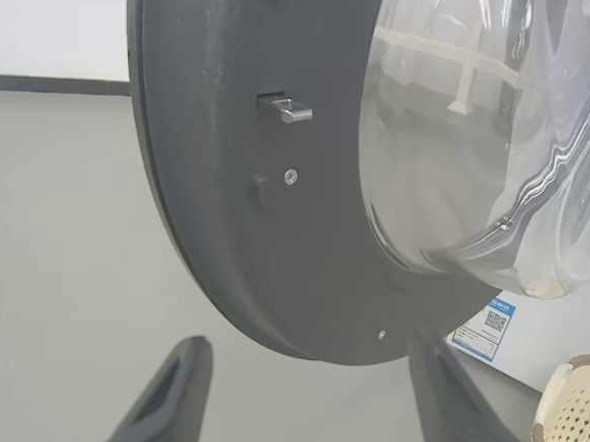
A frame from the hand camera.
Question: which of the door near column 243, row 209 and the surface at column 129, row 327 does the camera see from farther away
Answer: the surface at column 129, row 327

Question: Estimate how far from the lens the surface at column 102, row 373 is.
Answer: 62.9cm

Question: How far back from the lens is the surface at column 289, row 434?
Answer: 57.4cm

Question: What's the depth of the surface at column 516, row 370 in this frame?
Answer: 64.8cm

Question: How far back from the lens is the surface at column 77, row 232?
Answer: 89.7cm

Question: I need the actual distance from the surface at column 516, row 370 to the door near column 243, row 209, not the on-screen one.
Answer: 58.5cm

